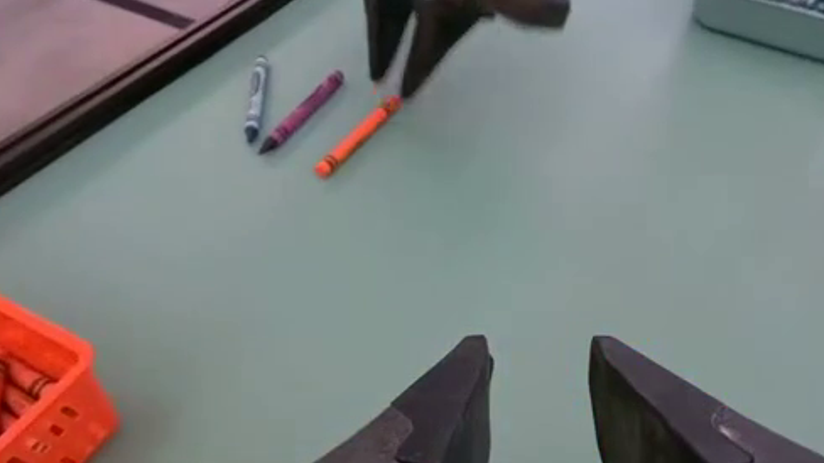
Prompt: the move from the purple crayon @ x=328, y=87 to the orange crayon @ x=367, y=129 in camera left/right, up/down, forward/back?
Response: 3.1 centimeters to the right / 3.4 centimeters down / 2.2 centimeters back.

Prompt: Which horizontal direction in the frame should the gripper slide to get away from the greyish crayon @ x=260, y=70?
Response: Right.

